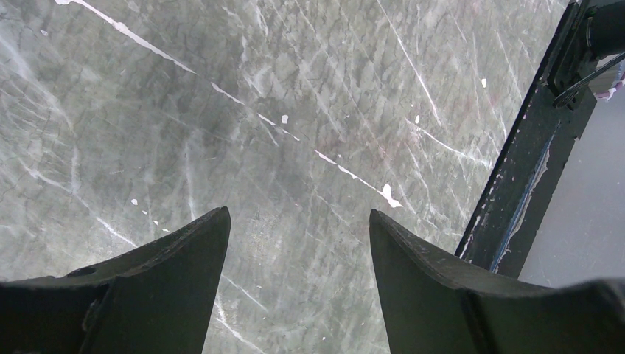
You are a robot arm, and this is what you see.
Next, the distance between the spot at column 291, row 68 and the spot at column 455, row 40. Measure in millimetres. 191
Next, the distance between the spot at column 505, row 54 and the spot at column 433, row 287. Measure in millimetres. 395
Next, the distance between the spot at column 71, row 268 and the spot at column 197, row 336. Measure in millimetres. 160
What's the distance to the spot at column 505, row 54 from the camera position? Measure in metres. 0.367
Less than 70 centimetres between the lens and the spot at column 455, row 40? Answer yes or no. Yes.
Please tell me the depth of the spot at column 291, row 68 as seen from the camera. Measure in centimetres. 26.1
